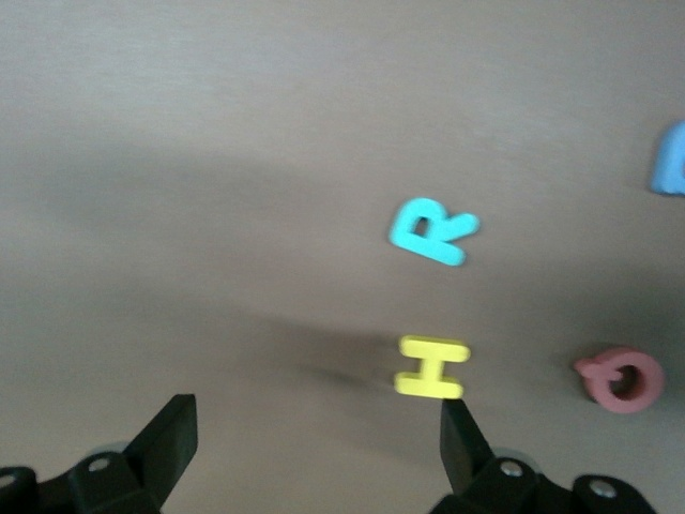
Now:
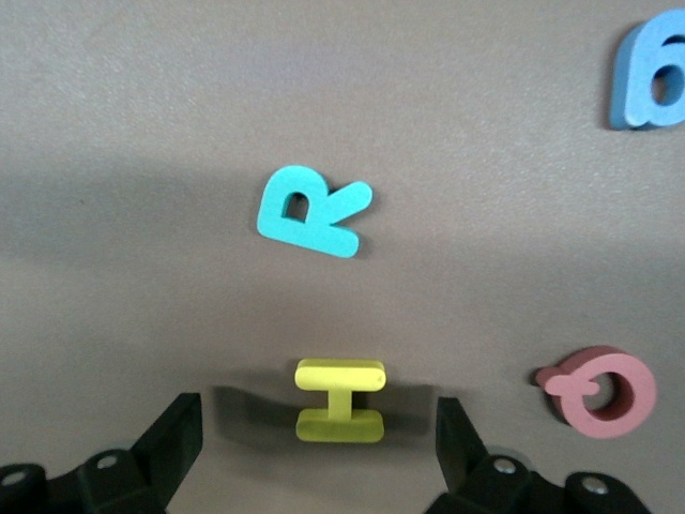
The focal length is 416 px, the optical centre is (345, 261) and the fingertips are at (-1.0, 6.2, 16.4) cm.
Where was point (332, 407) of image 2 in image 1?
[424, 371]
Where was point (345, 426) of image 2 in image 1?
[433, 385]
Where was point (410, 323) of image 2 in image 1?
[489, 316]
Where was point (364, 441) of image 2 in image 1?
[446, 397]
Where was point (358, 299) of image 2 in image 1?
[454, 295]
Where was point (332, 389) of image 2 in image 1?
[427, 357]
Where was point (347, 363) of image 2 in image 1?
[441, 340]
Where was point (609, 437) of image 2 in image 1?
[625, 412]
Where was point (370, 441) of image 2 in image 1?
[451, 397]
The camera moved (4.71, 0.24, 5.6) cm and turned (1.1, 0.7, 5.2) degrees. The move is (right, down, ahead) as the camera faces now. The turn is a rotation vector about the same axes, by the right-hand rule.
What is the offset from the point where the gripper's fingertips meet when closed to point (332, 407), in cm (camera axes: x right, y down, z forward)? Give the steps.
In image 1: (424, 371)
Lens distortion: small
With the camera's turn undone = (424, 371) rotated by (-1.1, -0.7, -5.2) degrees = (429, 372)
Parallax in x = 429 - 332 = 97 px
Pixels from centre = 429 - 345 = 84 px
Depth = (focal length * move right - pixels from centre * move ahead) / parallax = (416 * 4.71 - 84 * 5.6) / 97 = (1959.36 - 470.4) / 97 = 1488.96 / 97 = 15.4 cm
Right of the camera = (x - centre x) * depth / focal length = (332 - 345) * 15.4 / 416 = -0.5 cm
Down from the camera = (y - centre y) * depth / focal length = (407 - 261) * 15.4 / 416 = 5.4 cm
From the fingertips = (right, down, depth) - fingertips = (-0.5, 5.4, 15.4) - (-1.0, 6.2, 16.4) = (0.5, -0.8, -1.0) cm
Between the fingers? yes
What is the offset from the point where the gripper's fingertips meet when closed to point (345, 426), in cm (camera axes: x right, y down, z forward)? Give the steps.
In image 1: (433, 385)
Lens distortion: small
With the camera's turn undone = (433, 385) rotated by (-1.1, -0.7, -5.2) degrees = (439, 385)
Parallax in x = 439 - 345 = 94 px
Pixels from centre = 439 - 345 = 94 px
Depth = (focal length * move right - pixels from centre * move ahead) / parallax = (416 * 4.71 - 94 * 5.6) / 94 = (1959.36 - 526.4) / 94 = 1432.96 / 94 = 15.2 cm
Right of the camera = (x - centre x) * depth / focal length = (345 - 345) * 15.2 / 416 = 0.0 cm
Down from the camera = (y - centre y) * depth / focal length = (426 - 261) * 15.2 / 416 = 6.0 cm
From the fingertips = (right, down, depth) - fingertips = (0.0, 6.0, 15.2) - (-1.0, 6.2, 16.4) = (1.0, -0.2, -1.2) cm
Between the fingers? yes
